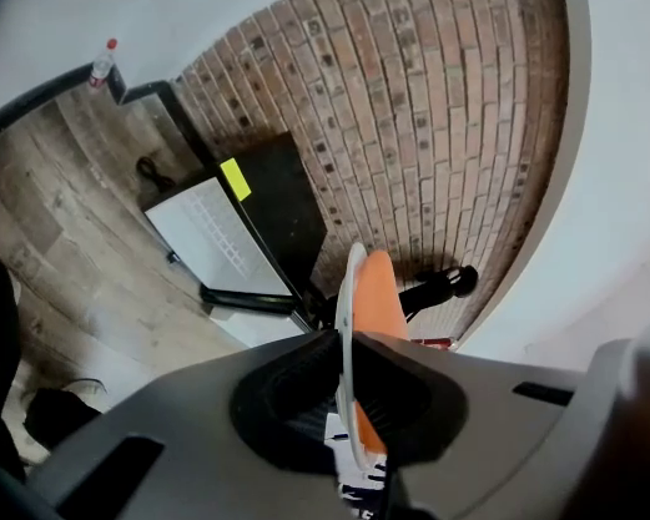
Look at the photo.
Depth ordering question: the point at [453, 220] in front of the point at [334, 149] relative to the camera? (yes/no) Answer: no
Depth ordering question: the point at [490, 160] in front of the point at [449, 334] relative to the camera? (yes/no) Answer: yes
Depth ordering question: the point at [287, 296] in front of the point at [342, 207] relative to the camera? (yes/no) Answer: yes
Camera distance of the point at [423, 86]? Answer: 370 mm
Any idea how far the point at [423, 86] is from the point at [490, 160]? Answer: 367 mm
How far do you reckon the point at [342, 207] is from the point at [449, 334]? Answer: 2287 mm
